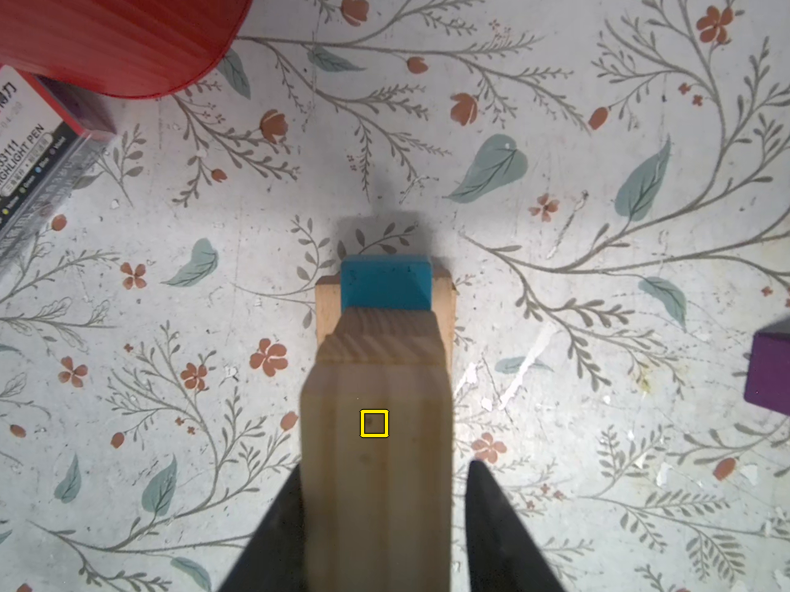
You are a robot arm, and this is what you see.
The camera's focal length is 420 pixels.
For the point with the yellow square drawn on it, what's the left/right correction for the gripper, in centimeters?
left 0.2
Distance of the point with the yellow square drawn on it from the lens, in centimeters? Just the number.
7.7
